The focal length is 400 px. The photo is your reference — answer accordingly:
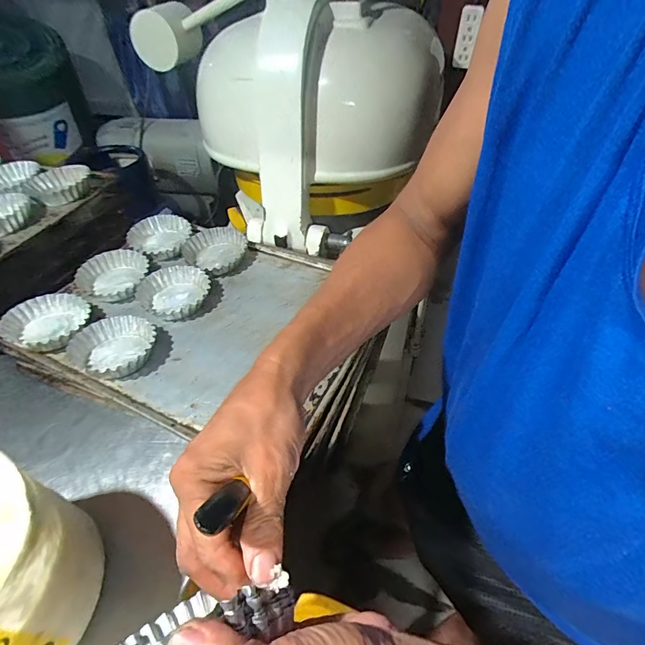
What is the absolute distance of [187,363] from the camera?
50.7cm

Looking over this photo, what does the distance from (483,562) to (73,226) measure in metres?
0.747

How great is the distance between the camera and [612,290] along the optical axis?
7.81 inches

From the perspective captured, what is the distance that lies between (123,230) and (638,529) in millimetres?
821

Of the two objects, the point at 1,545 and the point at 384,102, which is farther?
the point at 384,102

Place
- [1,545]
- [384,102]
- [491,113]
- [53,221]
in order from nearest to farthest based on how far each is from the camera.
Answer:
[491,113] → [1,545] → [53,221] → [384,102]

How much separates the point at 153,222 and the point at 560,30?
66.3cm

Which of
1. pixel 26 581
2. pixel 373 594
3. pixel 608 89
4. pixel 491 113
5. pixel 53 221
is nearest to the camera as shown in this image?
pixel 608 89

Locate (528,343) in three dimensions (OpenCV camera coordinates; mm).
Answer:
(133, 14, 256)

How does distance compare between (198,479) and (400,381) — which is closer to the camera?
(198,479)

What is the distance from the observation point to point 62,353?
0.517m

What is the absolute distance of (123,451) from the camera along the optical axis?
0.472m

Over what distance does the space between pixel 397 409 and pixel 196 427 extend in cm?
108.0

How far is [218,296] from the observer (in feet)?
1.962

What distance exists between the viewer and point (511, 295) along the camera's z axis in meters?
0.261

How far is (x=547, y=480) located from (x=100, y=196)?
2.491 ft

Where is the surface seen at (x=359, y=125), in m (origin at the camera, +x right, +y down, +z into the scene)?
(0.075, -0.403, 0.808)

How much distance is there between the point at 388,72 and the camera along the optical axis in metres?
0.813

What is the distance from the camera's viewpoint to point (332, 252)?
28.26 inches

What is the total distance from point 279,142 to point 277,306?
516 mm

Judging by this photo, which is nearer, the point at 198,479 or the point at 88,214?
the point at 198,479

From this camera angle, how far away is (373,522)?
114.7 centimetres

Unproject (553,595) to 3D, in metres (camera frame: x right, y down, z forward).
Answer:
(0.163, 0.193, 0.278)
